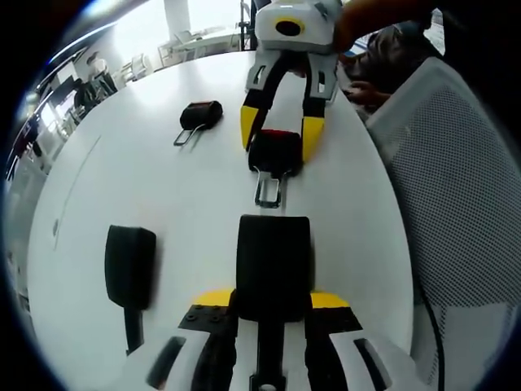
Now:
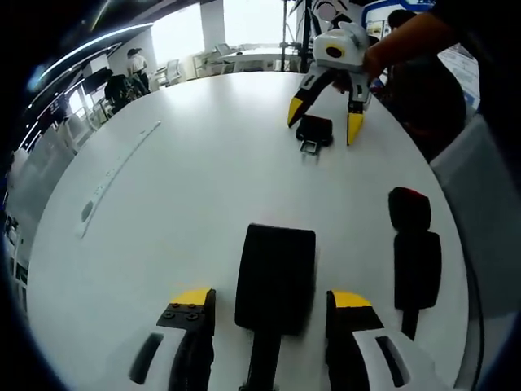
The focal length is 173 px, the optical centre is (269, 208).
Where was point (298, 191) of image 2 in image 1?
[167, 179]
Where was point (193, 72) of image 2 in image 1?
[159, 62]
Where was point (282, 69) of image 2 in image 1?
[242, 49]
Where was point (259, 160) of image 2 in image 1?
[149, 155]
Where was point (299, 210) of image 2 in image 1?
[162, 197]
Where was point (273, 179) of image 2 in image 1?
[153, 171]
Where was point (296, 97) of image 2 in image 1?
moved
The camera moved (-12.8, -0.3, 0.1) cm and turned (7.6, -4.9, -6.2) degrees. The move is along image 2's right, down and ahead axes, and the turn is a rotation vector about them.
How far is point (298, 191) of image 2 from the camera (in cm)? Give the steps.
Match in image 1: (167, 179)
Lens distortion: too large to triangulate
Depth: about 18.1 cm
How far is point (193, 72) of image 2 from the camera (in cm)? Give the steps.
Match in image 1: (159, 62)
Lens distortion: too large to triangulate
Depth: about 269.0 cm
